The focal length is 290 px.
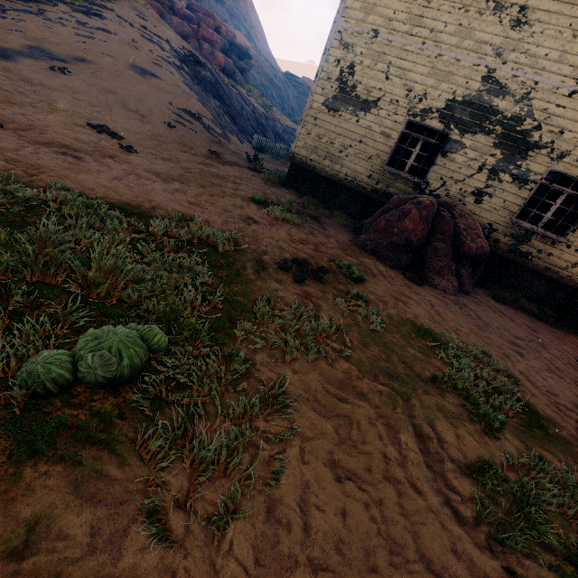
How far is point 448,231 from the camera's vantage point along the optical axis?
21.5 feet

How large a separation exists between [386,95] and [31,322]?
10347 mm

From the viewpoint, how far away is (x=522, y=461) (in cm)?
236

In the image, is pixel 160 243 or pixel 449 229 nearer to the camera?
pixel 160 243

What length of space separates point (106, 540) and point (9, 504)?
39 centimetres

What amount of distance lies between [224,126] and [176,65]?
4057mm

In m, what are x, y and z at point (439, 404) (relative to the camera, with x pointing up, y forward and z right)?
(-1.08, 2.70, 1.41)

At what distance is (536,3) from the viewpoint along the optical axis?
22.9 ft

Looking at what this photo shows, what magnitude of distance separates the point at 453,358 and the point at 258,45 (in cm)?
8182

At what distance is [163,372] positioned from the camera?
1.89 m

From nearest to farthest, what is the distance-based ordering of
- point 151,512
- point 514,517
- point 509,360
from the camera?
point 151,512 → point 514,517 → point 509,360

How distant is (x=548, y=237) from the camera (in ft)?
26.3

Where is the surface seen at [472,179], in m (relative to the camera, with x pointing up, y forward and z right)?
(3.20, 8.43, 5.36)

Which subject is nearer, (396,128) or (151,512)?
(151,512)

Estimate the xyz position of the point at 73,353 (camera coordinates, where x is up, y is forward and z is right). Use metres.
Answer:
(-0.36, 1.60, -1.19)

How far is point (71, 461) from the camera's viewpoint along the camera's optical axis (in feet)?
4.27

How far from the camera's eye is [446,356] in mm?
3590

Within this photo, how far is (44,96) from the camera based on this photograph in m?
7.62

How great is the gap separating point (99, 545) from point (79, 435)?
19.0 inches

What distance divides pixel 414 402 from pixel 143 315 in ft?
7.95

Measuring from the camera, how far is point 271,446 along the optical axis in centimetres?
174

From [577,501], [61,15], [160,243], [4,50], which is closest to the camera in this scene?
[577,501]

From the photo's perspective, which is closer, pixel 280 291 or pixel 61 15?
pixel 280 291
